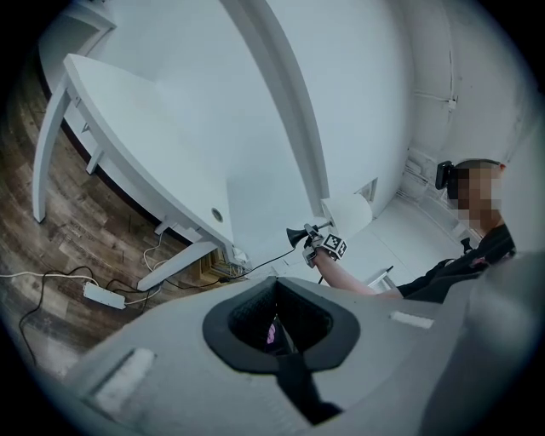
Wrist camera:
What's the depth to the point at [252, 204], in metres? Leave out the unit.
1.077

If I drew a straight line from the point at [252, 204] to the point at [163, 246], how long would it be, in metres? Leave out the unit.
0.820

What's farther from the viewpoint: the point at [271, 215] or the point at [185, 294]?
point at [271, 215]

